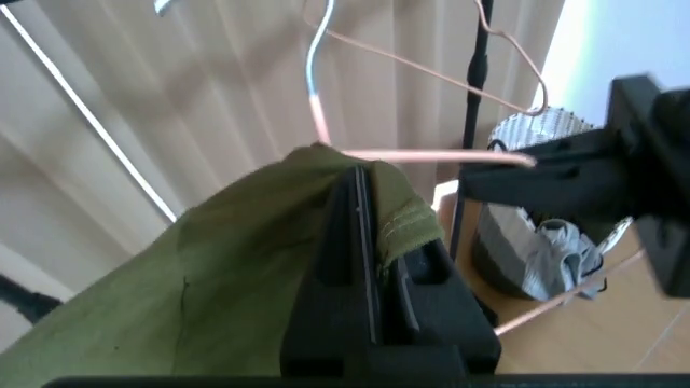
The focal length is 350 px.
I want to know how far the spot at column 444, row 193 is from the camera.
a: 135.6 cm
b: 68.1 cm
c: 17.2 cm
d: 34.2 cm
a
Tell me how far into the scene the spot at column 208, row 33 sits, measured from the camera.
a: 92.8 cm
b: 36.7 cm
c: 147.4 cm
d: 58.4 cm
d
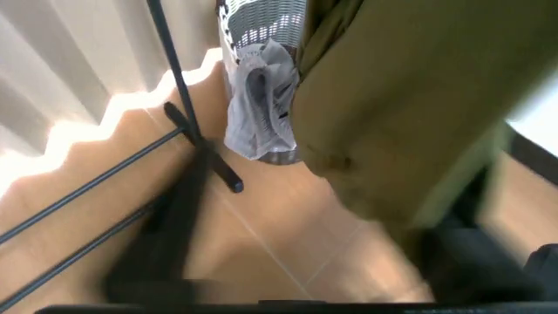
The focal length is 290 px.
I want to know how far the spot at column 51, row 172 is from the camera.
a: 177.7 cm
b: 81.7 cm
b
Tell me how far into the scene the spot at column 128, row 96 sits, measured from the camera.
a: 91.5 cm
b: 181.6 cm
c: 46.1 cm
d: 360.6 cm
a
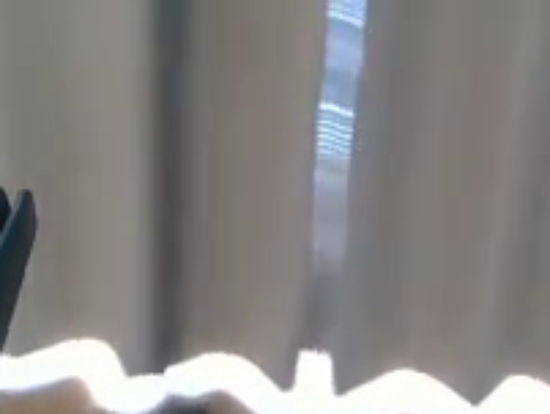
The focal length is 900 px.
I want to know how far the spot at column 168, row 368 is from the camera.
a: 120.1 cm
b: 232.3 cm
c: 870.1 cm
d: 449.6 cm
a
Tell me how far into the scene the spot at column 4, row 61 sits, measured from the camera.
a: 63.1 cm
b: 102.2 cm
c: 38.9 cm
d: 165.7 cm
b
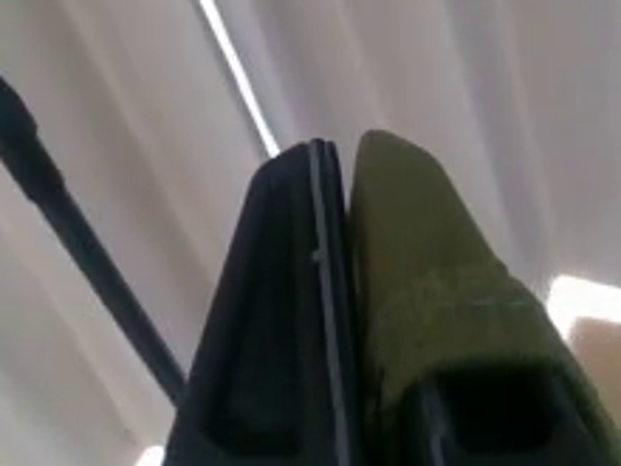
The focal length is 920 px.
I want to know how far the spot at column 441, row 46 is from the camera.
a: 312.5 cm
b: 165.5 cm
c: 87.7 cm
c
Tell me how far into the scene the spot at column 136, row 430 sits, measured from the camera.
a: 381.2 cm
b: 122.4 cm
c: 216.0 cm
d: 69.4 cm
b
